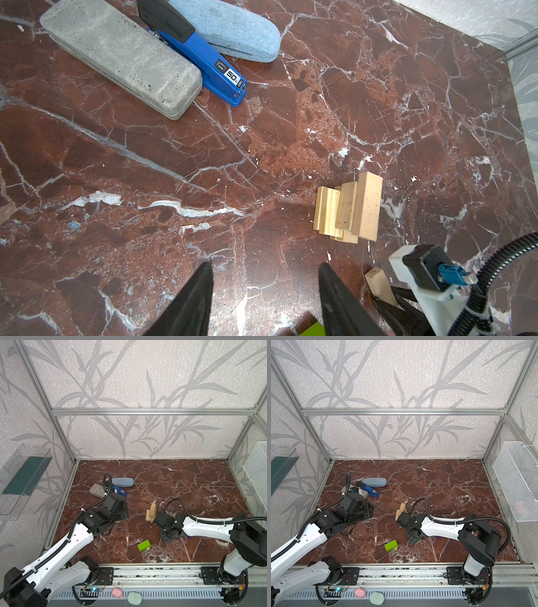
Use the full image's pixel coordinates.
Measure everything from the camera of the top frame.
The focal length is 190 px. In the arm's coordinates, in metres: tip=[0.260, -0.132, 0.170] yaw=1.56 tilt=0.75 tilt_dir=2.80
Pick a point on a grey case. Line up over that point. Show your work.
Grey case: at (122, 55)
Spot straight below the gripper: (229, 238)
Error right in the picture ≈ -0.134 m
Error up in the picture ≈ 0.197 m
Picture right, in the arm's axes = (cos(yaw), sin(yaw)) = (cos(1.56), sin(1.56)) = (0.011, 1.000)
Picture up, in the arm's axes = (-sin(yaw), cos(yaw)) = (-1.000, 0.011)
Move = error right × picture right + error up × picture up = -0.134 × (0.011, 1.000) + 0.197 × (-1.000, 0.011) = (-0.198, -0.132) m
Target = tip + move = (0.260, -0.132) + (-0.198, -0.132) = (0.062, -0.264) m
Distance to move = √((-0.198)² + (-0.132)²) = 0.238 m
Lined up before moving (within 0.02 m)? 0.238 ≥ 0.02, so no
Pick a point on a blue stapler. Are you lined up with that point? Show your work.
Blue stapler: at (201, 55)
Spot straight below the gripper: (229, 238)
Error right in the picture ≈ -0.049 m
Error up in the picture ≈ 0.207 m
Picture right, in the arm's axes = (cos(yaw), sin(yaw)) = (cos(1.56), sin(1.56)) = (0.011, 1.000)
Picture up, in the arm's axes = (-sin(yaw), cos(yaw)) = (-1.000, 0.011)
Move = error right × picture right + error up × picture up = -0.049 × (0.011, 1.000) + 0.207 × (-1.000, 0.011) = (-0.208, -0.047) m
Target = tip + move = (0.260, -0.132) + (-0.208, -0.047) = (0.052, -0.179) m
Distance to move = √((-0.208)² + (-0.047)²) = 0.213 m
Lined up (within 0.02 m)? 0.213 ≥ 0.02, so no
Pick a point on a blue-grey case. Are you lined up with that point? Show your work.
Blue-grey case: at (230, 28)
Spot straight below the gripper: (229, 238)
Error right in the picture ≈ -0.015 m
Error up in the picture ≈ 0.262 m
Picture right, in the arm's axes = (cos(yaw), sin(yaw)) = (cos(1.56), sin(1.56)) = (0.011, 1.000)
Picture up, in the arm's axes = (-sin(yaw), cos(yaw)) = (-1.000, 0.011)
Move = error right × picture right + error up × picture up = -0.015 × (0.011, 1.000) + 0.262 × (-1.000, 0.011) = (-0.262, -0.012) m
Target = tip + move = (0.260, -0.132) + (-0.262, -0.012) = (-0.002, -0.144) m
Distance to move = √((-0.262)² + (-0.012)²) = 0.262 m
Lined up (within 0.02 m)? 0.262 ≥ 0.02, so no
